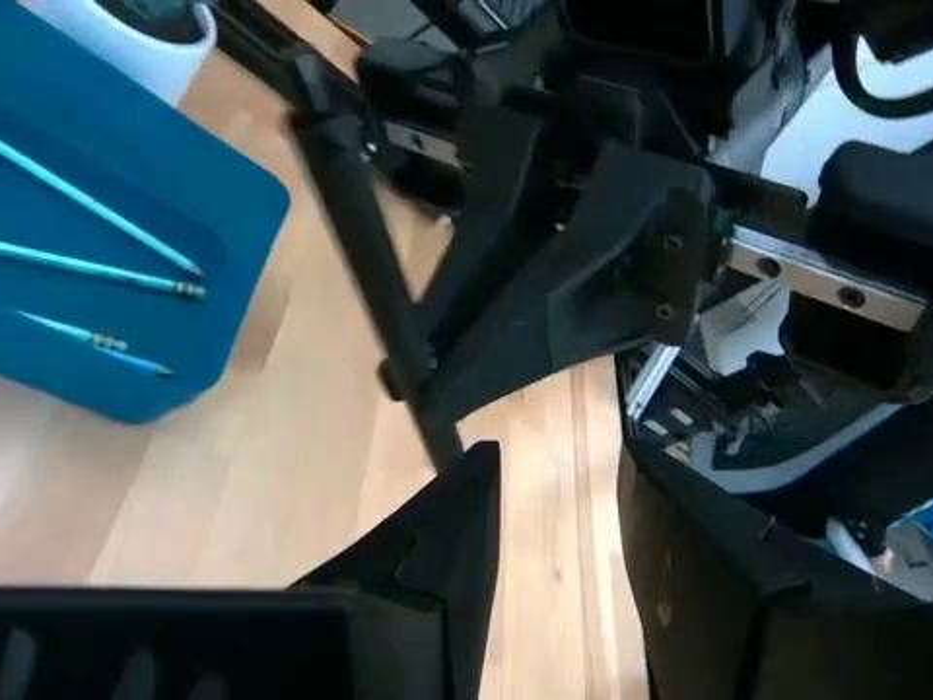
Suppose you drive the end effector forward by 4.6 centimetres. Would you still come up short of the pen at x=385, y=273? No
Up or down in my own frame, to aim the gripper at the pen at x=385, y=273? Up
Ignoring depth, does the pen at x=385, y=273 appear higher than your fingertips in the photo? Yes
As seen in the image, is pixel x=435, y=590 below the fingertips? Yes
